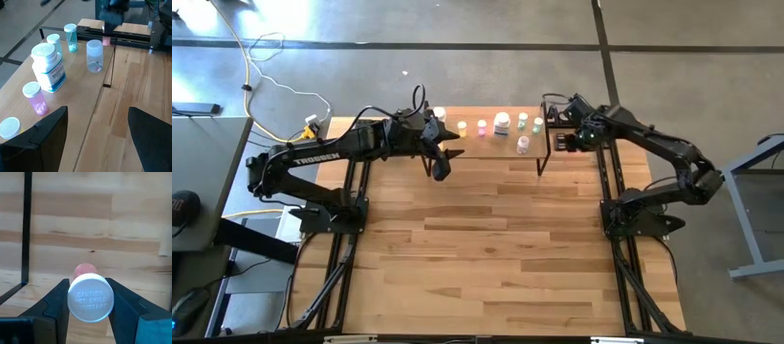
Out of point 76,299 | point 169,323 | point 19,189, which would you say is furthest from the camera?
point 19,189

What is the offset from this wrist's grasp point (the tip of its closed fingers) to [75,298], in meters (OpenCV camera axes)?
(-0.007, 0.003, -0.025)

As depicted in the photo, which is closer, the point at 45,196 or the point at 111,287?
the point at 111,287

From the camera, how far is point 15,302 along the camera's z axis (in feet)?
0.80

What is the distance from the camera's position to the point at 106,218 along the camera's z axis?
0.24 m

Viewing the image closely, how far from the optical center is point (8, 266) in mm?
239

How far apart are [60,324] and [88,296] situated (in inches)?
1.00

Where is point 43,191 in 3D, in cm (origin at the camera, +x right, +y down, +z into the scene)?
(-6.4, -10.0, 22.8)

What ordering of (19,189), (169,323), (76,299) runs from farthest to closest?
(19,189) > (76,299) > (169,323)

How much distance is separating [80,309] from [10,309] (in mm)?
210

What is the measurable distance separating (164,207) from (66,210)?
14.1 cm

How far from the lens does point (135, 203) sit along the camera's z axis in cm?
22.9

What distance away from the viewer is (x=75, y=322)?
25.2 cm

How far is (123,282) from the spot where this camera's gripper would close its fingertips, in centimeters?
15.1

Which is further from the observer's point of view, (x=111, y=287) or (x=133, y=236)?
(x=133, y=236)

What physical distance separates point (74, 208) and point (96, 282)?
17.1 cm

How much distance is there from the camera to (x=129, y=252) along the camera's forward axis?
242 millimetres

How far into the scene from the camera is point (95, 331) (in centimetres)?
25.5

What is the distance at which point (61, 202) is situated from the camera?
0.23 m

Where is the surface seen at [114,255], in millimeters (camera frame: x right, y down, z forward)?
(43, -3, 243)

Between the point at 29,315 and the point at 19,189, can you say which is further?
the point at 19,189

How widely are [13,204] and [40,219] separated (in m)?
0.05

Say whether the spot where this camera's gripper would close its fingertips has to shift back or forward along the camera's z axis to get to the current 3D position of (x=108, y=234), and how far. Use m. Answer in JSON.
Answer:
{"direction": "forward", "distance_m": 0.130}

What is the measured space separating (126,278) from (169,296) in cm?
6.8

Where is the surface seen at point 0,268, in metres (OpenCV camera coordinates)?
(-0.138, 0.017, 0.239)

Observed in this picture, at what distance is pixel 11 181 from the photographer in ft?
0.74

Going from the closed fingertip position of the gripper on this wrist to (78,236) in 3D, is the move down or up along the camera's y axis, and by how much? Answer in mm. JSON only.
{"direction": "up", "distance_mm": 52}
